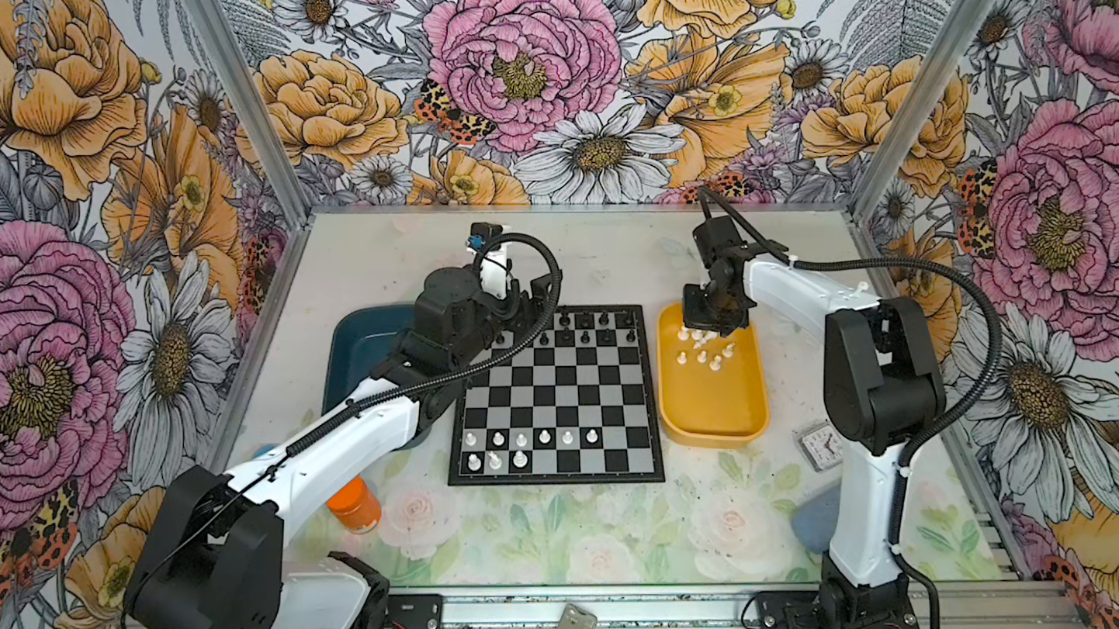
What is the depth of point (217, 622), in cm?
41.1
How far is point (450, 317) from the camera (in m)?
0.620
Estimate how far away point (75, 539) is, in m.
0.692
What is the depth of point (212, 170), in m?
0.971
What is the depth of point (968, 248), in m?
0.966
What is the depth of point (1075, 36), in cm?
76.7
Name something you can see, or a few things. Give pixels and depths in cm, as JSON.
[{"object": "small white clock", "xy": [819, 445], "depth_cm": 88.9}, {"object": "orange pill bottle", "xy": [355, 502], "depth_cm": 75.8}, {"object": "black and white chessboard", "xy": [577, 406], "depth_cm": 93.4}, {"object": "aluminium front rail", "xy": [687, 625], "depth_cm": 77.1}, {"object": "teal plastic bin", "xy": [359, 337], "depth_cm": 96.1}]
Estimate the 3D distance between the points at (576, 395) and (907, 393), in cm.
50.0
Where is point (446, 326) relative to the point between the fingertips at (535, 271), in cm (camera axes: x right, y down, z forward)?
-8.6, 5.5, -20.2
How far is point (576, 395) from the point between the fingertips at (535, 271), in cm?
24.5
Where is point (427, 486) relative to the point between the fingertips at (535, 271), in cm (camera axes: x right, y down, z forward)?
-16.2, 31.9, 5.4
